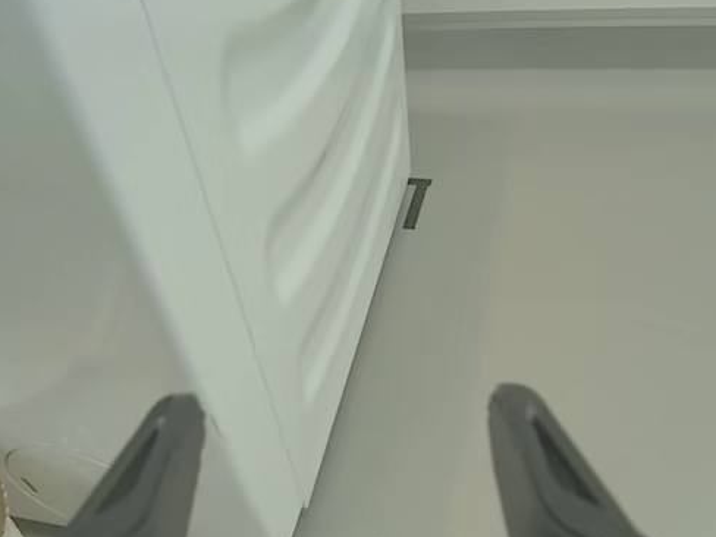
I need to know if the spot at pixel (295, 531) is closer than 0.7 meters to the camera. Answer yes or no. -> yes
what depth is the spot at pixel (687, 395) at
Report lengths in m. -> 0.530 meters
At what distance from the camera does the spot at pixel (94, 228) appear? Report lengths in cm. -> 25.4 centimeters
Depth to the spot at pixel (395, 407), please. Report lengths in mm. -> 553 millimeters
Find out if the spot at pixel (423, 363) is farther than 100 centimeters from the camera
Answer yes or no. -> no
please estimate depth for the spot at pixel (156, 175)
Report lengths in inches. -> 10.4 inches
